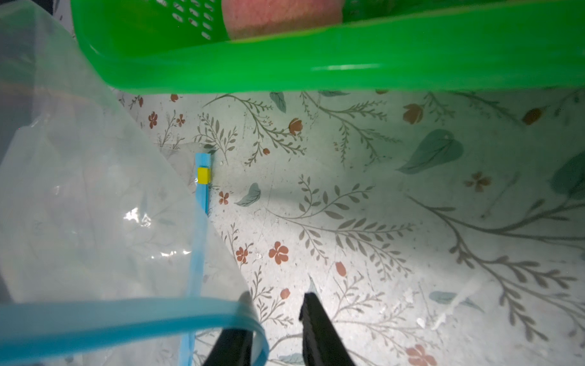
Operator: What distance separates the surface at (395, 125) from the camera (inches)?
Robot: approximately 5.5 in
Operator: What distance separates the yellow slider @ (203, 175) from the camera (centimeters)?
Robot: approximately 19.5 cm
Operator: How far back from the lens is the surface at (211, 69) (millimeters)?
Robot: approximately 86 mm
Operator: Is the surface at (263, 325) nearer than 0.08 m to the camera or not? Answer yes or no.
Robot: no
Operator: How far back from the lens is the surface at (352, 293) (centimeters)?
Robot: approximately 14.9 cm
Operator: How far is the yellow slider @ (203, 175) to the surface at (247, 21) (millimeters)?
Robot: approximately 127 mm
